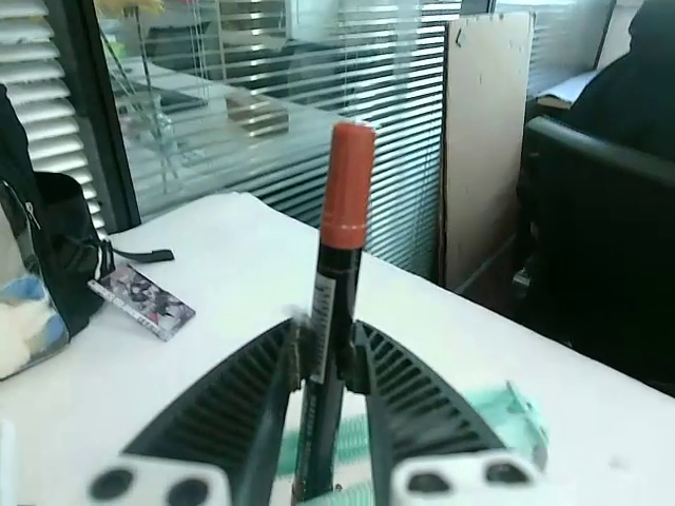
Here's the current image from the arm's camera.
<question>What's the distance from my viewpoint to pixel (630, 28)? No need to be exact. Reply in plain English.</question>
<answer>It's roughly 65 centimetres from the lens.</answer>
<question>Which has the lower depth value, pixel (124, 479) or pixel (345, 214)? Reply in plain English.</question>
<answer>Going with pixel (124, 479).</answer>
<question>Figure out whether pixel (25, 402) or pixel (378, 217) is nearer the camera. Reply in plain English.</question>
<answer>Pixel (25, 402), it seems.</answer>
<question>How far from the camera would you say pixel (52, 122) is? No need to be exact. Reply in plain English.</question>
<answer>That's 58 centimetres.</answer>
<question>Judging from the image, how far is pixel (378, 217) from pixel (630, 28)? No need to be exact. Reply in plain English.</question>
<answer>Estimated: 64 centimetres.</answer>
